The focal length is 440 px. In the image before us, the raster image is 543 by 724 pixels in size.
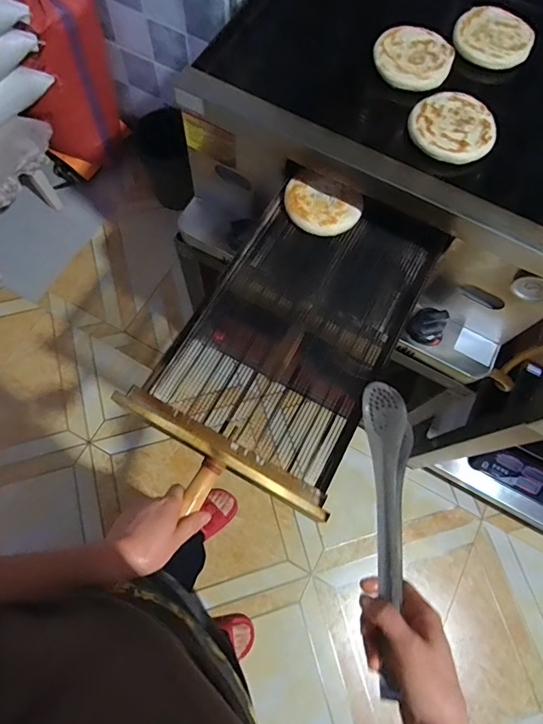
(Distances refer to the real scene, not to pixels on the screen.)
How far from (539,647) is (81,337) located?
162.9 cm

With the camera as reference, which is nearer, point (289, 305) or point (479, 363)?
point (289, 305)

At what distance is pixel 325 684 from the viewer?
1.164 metres

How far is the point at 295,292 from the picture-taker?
26.06 inches

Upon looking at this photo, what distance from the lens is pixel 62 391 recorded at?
137.3 cm

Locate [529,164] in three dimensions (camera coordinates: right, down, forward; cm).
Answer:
(39.4, -30.2, 66.9)

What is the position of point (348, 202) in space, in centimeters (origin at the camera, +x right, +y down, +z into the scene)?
(12.4, -25.7, 70.2)

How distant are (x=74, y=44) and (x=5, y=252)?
2.354 ft

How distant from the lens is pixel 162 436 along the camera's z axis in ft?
4.383

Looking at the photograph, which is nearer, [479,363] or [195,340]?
[195,340]

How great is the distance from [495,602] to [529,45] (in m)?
1.327

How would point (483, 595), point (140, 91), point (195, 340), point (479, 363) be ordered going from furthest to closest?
point (140, 91)
point (483, 595)
point (479, 363)
point (195, 340)

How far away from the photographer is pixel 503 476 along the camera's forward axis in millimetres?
1150

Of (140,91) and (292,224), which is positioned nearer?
(292,224)

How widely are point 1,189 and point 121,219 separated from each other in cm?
41.6

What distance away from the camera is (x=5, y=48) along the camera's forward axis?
118.3cm

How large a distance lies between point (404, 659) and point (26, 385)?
134.9cm

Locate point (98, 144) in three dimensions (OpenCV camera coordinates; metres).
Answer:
(-0.641, -0.808, 1.622)

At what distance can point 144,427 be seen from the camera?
1346 millimetres

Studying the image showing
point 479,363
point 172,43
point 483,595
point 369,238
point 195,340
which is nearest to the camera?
point 195,340

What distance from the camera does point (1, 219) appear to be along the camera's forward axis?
154.9 cm

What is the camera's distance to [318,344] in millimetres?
636

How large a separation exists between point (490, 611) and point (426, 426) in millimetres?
549
